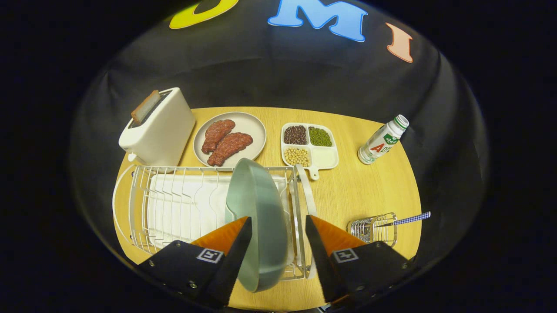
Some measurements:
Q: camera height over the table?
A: The lens's height over the table is 31.2 centimeters.
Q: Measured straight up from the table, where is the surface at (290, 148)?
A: The surface at (290, 148) is 1.6 centimeters above the table.
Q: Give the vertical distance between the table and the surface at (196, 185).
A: Relative to the table, the height of the surface at (196, 185) is 1.7 centimeters.
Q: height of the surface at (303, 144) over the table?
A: Relative to the table, the height of the surface at (303, 144) is 1.5 centimeters.
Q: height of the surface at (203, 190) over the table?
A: Relative to the table, the height of the surface at (203, 190) is 1.5 centimeters.
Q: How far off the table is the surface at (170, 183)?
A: Relative to the table, the height of the surface at (170, 183) is 2.0 centimeters.
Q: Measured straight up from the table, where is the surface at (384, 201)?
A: The surface at (384, 201) is 0.0 centimeters above the table.
